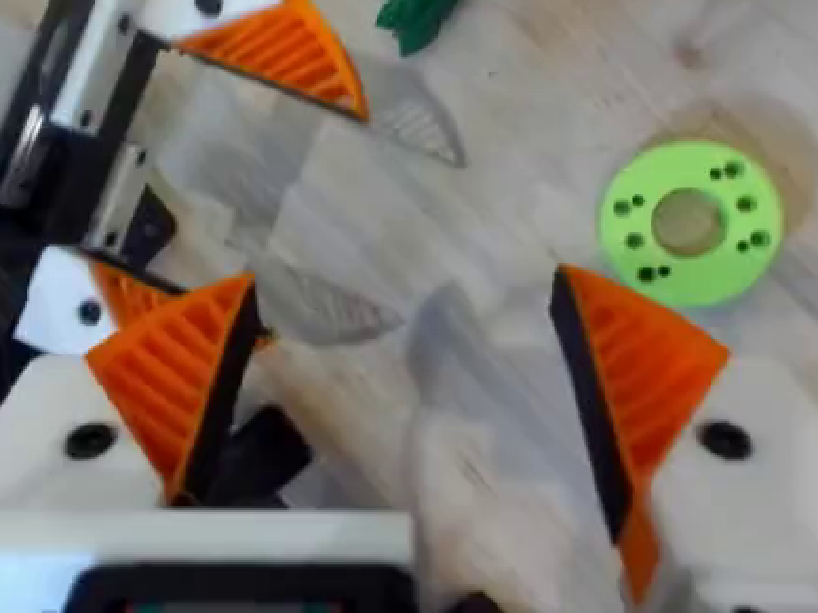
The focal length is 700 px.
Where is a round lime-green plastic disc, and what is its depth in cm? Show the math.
Pixel: (708, 278)
Edges: (691, 141), (691, 305)
Apparent span = 305 - 141 = 164 px
Physical span ≈ 8.5 cm
Depth = focal length · physical span / apparent span = 700 · 8.5 / 164 = 36.3 cm
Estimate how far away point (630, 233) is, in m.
0.371
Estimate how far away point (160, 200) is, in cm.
47.1
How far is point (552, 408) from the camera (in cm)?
40.5
